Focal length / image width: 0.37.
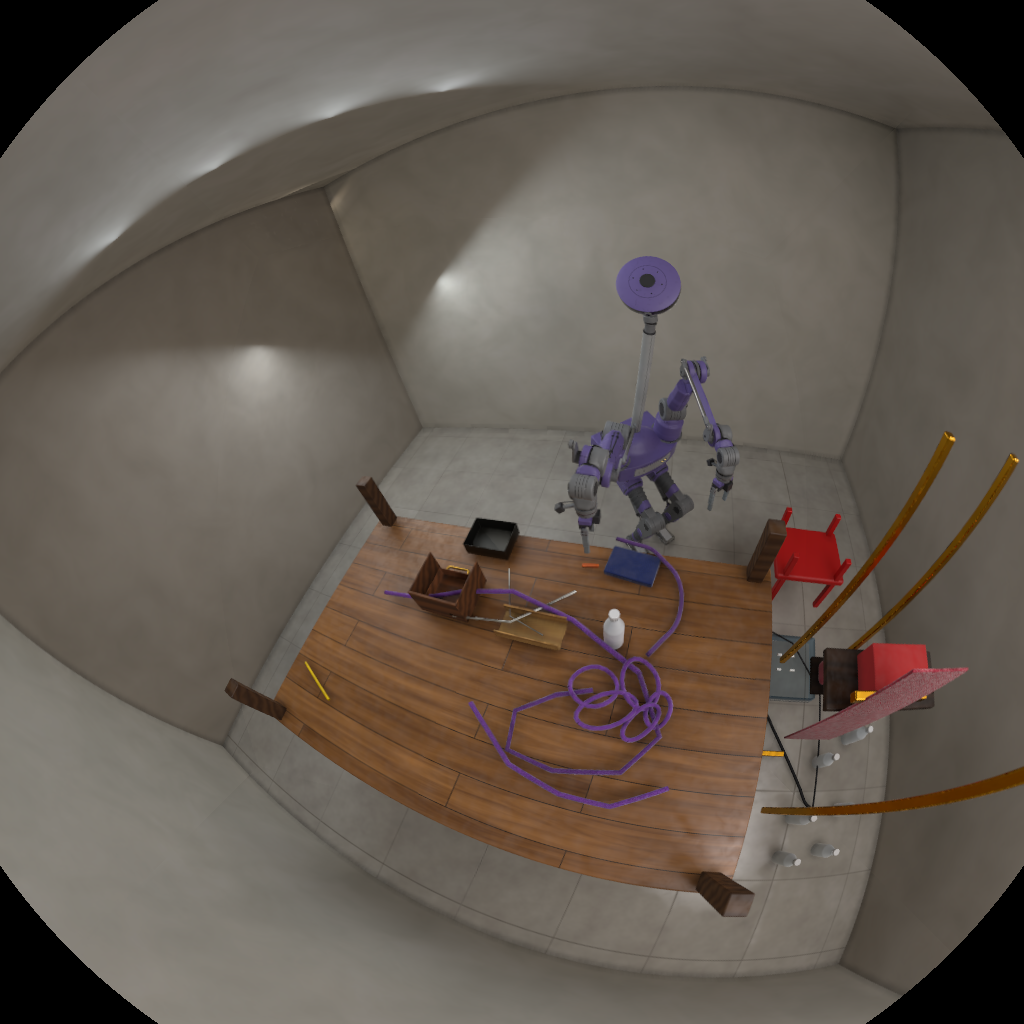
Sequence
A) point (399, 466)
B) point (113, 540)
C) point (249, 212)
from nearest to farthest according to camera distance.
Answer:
1. point (113, 540)
2. point (249, 212)
3. point (399, 466)

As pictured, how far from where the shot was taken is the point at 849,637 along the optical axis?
1.40 m

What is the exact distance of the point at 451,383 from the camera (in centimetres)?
313.6

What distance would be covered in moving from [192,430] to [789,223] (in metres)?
3.64

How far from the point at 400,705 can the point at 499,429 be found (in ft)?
8.72

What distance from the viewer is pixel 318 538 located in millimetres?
2628

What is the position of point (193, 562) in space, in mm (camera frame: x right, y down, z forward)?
(-1910, 303, 1666)

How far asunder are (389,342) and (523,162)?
1926mm

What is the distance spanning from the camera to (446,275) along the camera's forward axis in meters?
2.34

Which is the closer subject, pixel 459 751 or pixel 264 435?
pixel 459 751

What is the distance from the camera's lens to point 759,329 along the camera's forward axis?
1.85 m

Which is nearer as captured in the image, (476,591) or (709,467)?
(476,591)

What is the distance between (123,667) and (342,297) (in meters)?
3.00

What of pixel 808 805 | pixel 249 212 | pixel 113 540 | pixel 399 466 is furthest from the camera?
pixel 399 466

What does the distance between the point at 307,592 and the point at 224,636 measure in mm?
774

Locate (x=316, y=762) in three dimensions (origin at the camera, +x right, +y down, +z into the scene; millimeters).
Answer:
(-1137, 1456, 1633)

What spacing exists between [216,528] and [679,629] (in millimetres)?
2484

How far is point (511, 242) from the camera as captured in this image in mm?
2017

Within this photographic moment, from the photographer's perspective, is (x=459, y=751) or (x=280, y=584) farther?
(x=280, y=584)

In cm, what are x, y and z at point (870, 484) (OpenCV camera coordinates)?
(242.9, -18.6, 171.1)

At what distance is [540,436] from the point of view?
3.14 meters

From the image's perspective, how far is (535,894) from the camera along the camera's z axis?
40.80 inches

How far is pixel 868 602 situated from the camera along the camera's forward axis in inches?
57.97
